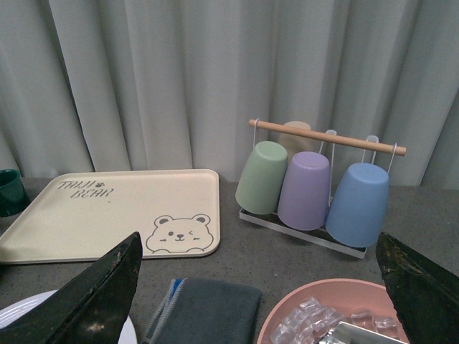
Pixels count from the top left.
Report fingertip-to-grey cloth at column 204, row 312 range. Measure in centimeters.

30.7

Give me the side offset to the cup rack at column 310, row 133, measured from the fingertips. Measure in centimeters. Positive means right.

12.5

Project the fingertip-to-cup rack at column 310, row 133 vector onto the approach axis: how long is it in centimeters?

37.2

